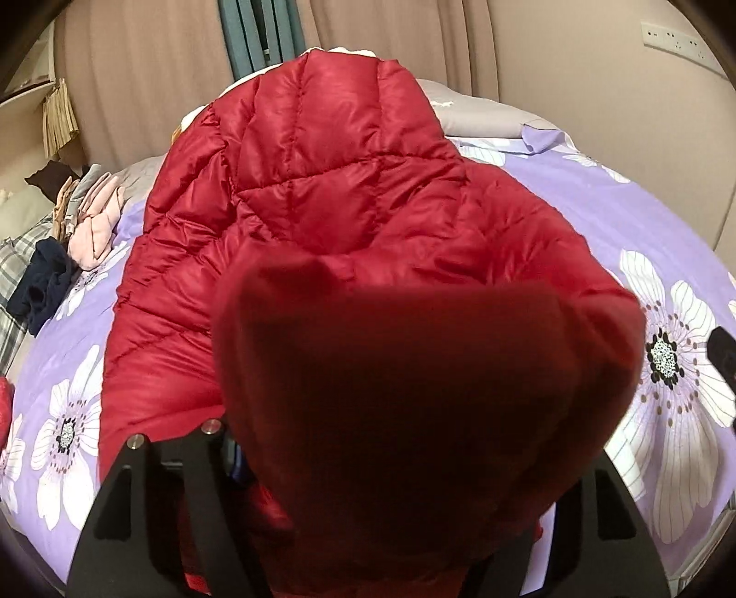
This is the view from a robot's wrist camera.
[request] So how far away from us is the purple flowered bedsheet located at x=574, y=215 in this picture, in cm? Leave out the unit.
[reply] 24.5
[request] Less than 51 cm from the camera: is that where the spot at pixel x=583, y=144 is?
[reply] no
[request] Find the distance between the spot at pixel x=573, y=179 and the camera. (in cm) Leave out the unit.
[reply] 30.8
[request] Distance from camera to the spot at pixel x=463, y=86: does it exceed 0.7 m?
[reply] yes
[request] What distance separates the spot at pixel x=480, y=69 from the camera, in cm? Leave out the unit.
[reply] 93.5
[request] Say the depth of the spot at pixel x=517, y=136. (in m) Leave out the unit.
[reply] 0.450
